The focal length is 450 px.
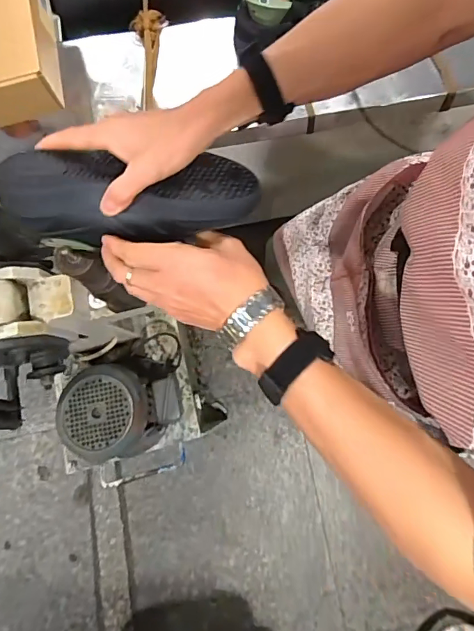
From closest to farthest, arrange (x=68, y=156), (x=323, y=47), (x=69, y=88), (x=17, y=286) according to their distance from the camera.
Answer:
(x=323, y=47) < (x=68, y=156) < (x=17, y=286) < (x=69, y=88)

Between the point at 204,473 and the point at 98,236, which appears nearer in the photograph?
the point at 98,236

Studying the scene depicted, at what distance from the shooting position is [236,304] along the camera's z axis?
38.5 centimetres

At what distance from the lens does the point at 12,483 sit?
130.3cm

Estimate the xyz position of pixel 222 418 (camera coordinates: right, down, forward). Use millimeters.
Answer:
(-41, 252, 1308)

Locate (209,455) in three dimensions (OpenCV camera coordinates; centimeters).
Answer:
(-7.5, 34.8, 132.4)

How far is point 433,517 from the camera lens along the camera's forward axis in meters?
0.32

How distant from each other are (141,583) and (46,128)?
111.4 cm

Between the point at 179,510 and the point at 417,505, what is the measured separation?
108.3 cm

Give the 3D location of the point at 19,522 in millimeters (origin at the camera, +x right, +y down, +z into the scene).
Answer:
(-556, 499, 1292)

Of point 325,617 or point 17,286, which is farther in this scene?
point 325,617

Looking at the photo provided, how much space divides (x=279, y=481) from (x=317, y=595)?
10.66 inches

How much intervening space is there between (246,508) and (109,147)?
1.11m

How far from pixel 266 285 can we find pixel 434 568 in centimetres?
21.5

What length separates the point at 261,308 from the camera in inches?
14.97

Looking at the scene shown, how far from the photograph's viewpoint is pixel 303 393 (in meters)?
0.36

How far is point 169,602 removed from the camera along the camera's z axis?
1.29 m

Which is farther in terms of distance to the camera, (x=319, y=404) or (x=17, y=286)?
(x=17, y=286)

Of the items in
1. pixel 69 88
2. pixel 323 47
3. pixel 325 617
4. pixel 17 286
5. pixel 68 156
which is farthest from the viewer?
pixel 325 617

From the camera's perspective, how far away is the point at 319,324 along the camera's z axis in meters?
0.66

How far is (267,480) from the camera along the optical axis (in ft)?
4.27

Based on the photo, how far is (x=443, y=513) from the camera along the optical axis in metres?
0.32

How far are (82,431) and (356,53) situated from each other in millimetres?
774
